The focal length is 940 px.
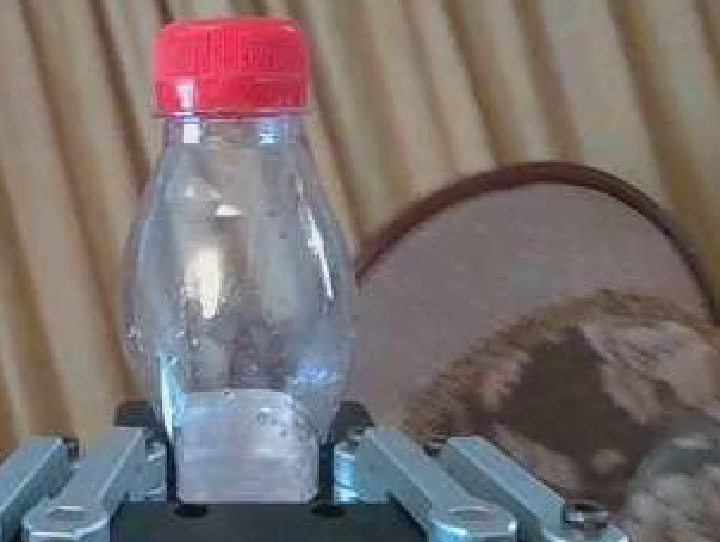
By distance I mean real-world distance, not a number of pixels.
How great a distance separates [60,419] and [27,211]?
49.5 centimetres

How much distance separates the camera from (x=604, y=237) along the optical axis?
162.0 cm

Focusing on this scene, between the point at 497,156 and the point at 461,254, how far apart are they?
24.51 inches

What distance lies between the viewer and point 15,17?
6.877 feet

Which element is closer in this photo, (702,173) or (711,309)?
(711,309)

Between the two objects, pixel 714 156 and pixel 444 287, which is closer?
pixel 444 287

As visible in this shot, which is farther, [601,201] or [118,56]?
[118,56]

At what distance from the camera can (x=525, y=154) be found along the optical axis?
2.188 metres

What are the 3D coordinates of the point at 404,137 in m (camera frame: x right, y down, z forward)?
(0.098, -0.314, 2.222)

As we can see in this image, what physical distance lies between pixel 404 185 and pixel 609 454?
3.308 feet

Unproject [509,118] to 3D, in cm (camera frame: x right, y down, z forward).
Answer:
(33.3, -35.2, 220.7)

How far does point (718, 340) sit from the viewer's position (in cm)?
143.7

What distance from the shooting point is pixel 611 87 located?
7.251ft

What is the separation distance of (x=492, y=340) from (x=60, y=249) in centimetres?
114.6

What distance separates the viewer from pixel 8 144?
2102mm

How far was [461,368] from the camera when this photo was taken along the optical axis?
1397 mm

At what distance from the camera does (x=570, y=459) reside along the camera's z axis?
1346 millimetres
